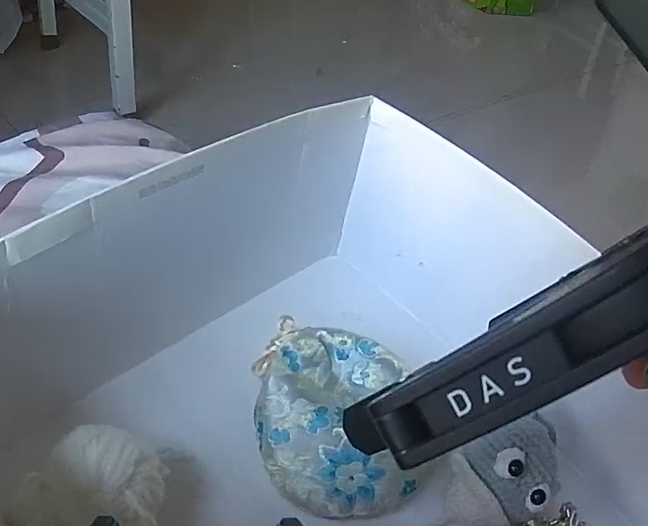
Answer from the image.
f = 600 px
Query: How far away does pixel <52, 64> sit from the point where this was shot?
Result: 92.1 cm
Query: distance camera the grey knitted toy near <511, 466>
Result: 24.2 cm
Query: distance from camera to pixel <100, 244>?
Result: 23.1 cm
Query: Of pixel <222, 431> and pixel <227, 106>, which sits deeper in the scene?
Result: pixel <227, 106>
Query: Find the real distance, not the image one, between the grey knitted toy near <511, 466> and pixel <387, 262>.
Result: 15.7 cm
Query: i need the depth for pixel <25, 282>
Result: 20.9 cm
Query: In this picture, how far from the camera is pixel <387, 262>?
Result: 36.6 cm
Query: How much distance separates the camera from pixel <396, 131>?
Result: 31.9 cm
